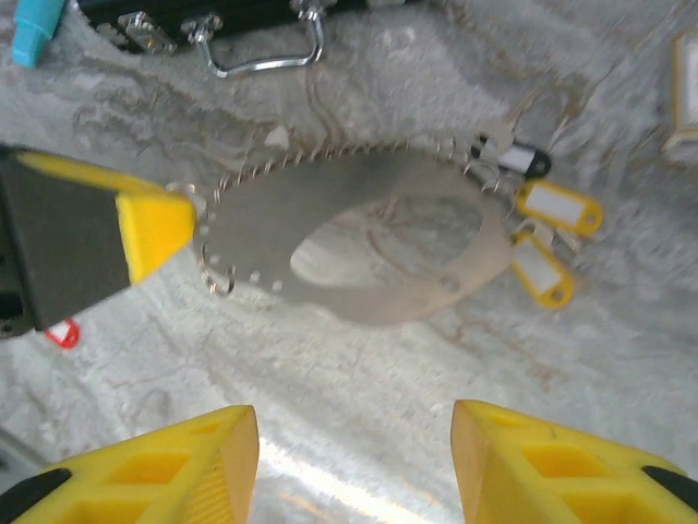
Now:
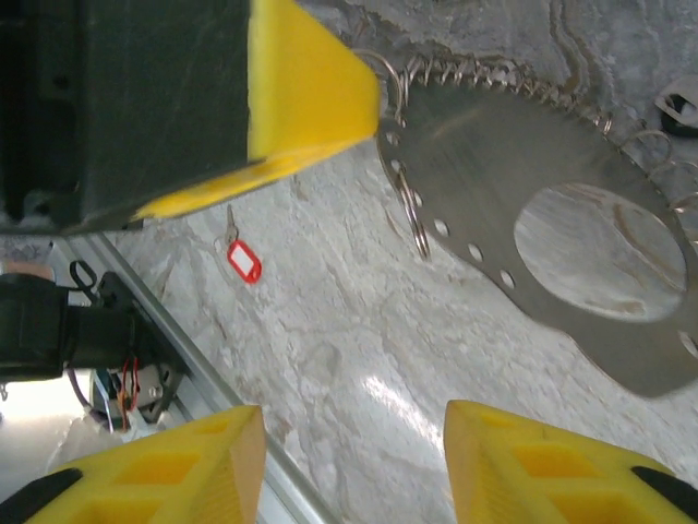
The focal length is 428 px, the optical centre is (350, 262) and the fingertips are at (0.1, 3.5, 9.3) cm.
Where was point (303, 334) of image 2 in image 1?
[132, 386]
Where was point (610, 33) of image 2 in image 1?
[348, 105]
